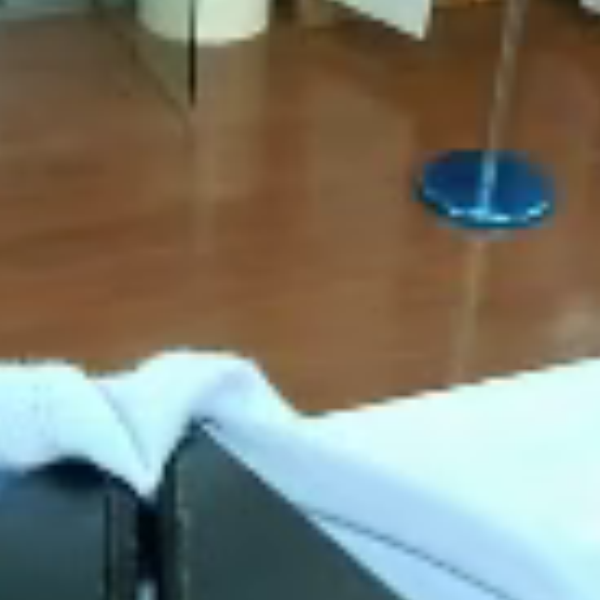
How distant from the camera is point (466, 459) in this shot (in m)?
1.072

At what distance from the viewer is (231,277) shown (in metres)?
2.235

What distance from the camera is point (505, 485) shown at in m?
1.055

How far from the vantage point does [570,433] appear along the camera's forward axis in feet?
3.618

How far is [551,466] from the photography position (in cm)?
107.5

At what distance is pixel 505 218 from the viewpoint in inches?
94.55

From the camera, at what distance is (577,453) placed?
1087 mm
